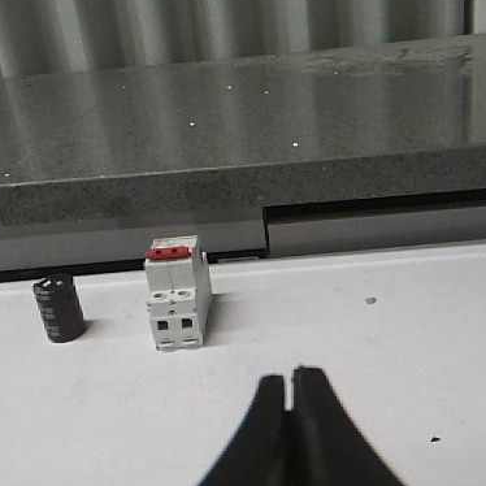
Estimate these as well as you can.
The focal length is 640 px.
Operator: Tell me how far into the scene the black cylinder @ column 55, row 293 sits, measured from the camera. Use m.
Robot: Around 0.48 m
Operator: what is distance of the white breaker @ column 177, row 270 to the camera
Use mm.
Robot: Around 465 mm
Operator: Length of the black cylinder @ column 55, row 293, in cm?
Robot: Around 5 cm
